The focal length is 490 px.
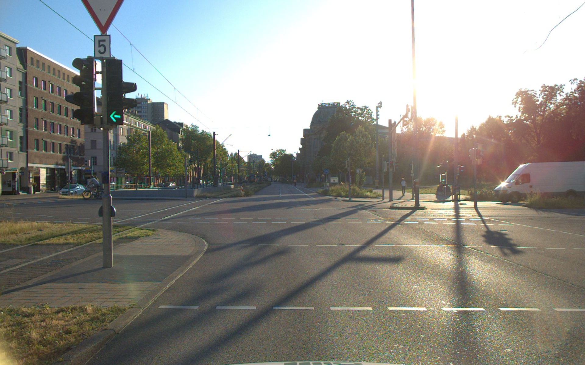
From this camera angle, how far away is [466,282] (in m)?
7.55

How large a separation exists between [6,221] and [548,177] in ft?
108

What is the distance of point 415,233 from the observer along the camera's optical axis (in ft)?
47.4

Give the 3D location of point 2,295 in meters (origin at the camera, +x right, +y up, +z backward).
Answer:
(-3.96, -1.48, -6.61)

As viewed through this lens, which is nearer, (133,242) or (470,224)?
(133,242)

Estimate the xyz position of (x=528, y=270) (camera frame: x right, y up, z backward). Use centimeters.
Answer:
(407, -153, -865)

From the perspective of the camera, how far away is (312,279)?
25.1 ft

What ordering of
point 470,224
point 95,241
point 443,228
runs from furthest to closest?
point 470,224, point 443,228, point 95,241

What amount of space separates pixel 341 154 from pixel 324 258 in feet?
197

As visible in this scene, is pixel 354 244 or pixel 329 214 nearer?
pixel 354 244

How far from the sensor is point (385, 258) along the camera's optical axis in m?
9.75

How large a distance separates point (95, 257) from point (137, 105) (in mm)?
3187

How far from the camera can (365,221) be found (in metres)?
18.6

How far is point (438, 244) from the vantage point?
39.4 feet

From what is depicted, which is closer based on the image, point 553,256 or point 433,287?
point 433,287

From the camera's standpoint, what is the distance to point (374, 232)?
14.8m

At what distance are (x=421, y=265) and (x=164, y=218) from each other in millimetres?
13940

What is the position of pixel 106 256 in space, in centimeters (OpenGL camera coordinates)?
(-382, -148, -987)

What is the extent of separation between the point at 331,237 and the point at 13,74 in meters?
71.1

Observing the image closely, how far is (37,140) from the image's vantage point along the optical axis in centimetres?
7548

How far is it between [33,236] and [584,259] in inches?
534

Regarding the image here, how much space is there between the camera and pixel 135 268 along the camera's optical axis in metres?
8.56

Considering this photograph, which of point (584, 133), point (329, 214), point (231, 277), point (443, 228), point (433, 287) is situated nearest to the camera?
point (433, 287)
